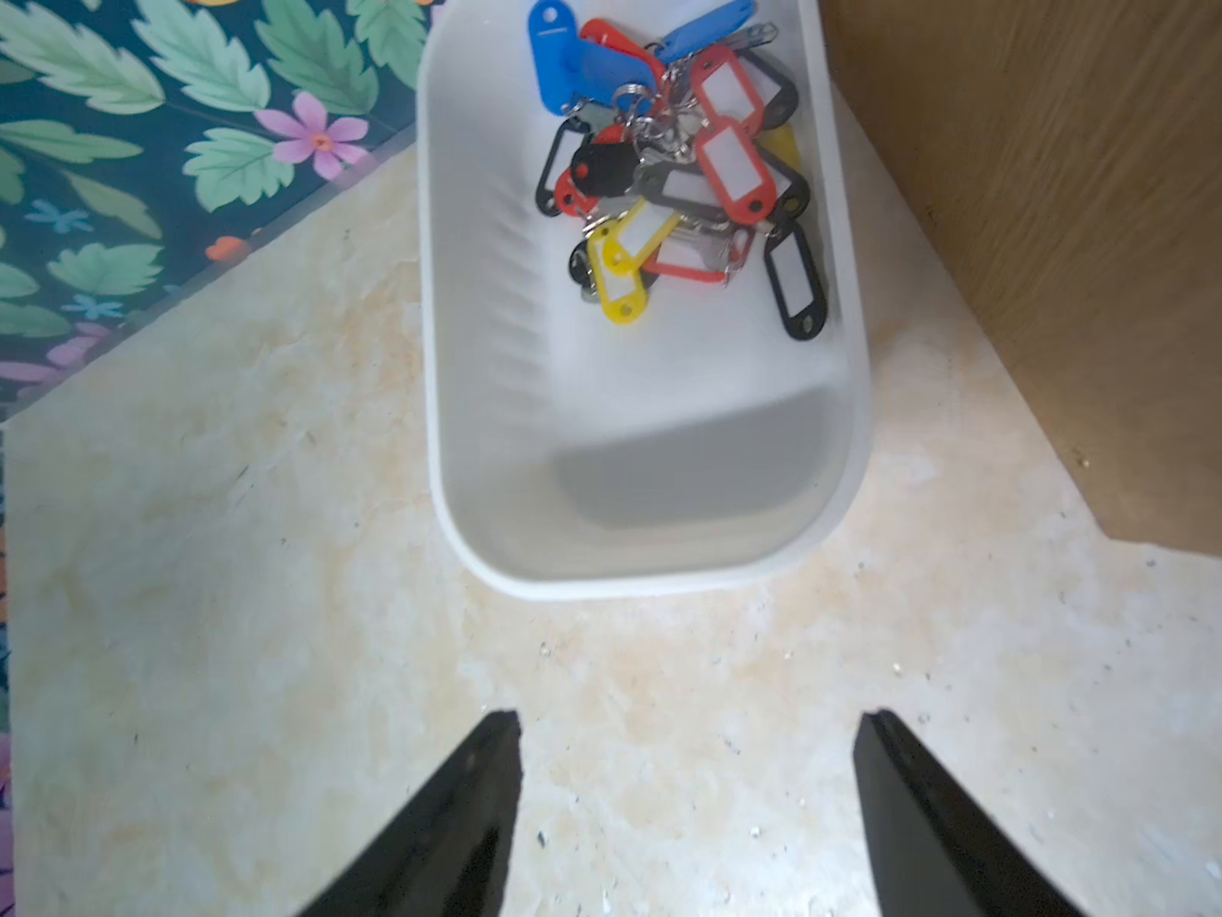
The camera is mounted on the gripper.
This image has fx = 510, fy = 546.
From the black tag located at column 602, row 166, how far is the red-tagged key located at column 739, row 176 in cm? Digits only. -> 7.1
Let me know the depth of the black tag located at column 602, row 166. Use cm. Digits only. -> 24.2
Quick one: is the red-tagged key located at column 739, row 176 under 4.2 centimeters wide? -> yes
